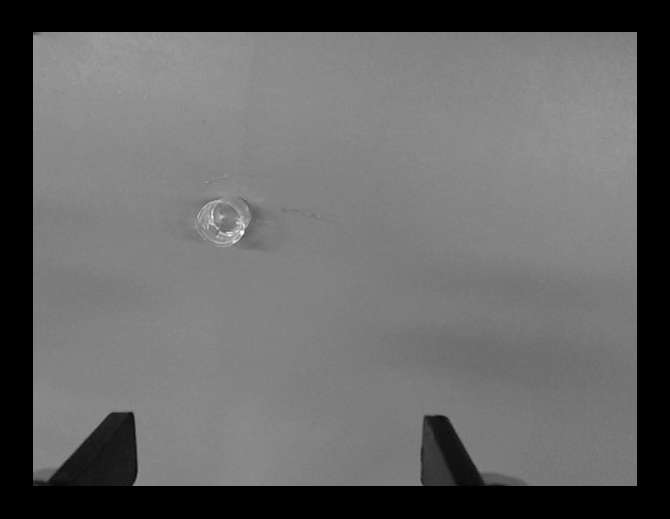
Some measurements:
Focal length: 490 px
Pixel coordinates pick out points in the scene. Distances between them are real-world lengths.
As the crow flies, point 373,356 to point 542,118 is 32.6 centimeters.
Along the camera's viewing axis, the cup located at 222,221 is 55.0 centimeters out.
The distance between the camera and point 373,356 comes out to 59.1 centimeters.
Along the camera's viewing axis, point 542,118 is 52.7 centimeters out.
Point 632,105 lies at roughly 52.4 centimeters from the camera.
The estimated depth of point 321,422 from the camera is 61.3 centimeters.
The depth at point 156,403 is 60.7 centimeters.
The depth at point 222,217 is 54.9 centimeters.
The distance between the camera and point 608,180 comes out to 54.3 centimeters.
